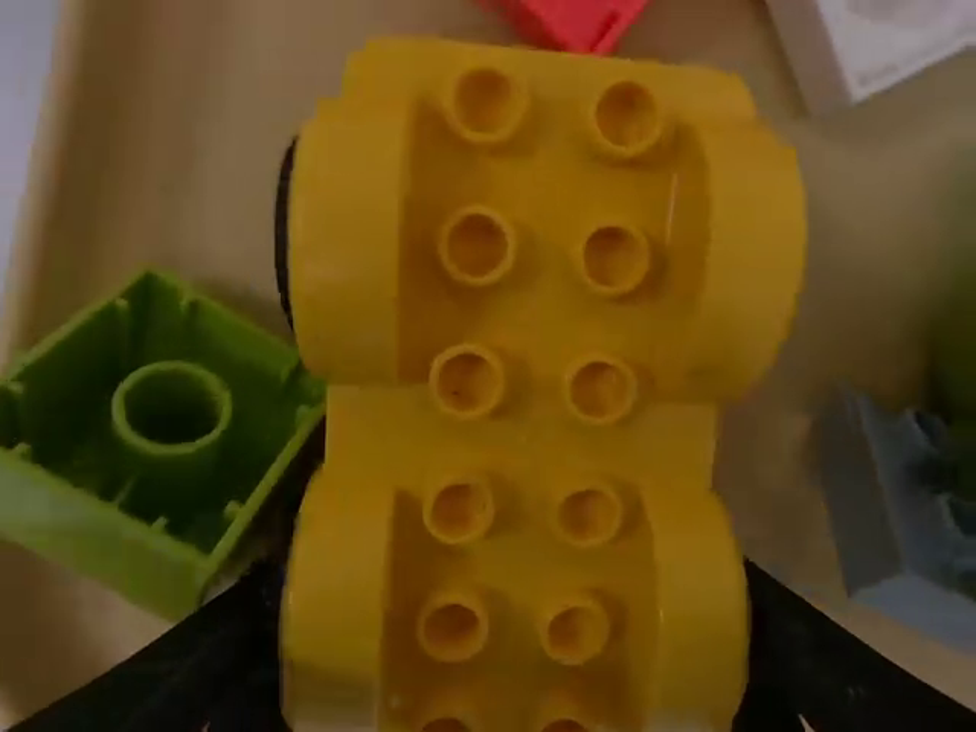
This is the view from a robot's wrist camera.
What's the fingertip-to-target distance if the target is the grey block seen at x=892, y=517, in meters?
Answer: It measures 0.057 m.
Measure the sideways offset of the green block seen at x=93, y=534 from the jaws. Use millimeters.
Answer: Close to 51 mm left.
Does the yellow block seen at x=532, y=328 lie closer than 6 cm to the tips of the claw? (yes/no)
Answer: yes
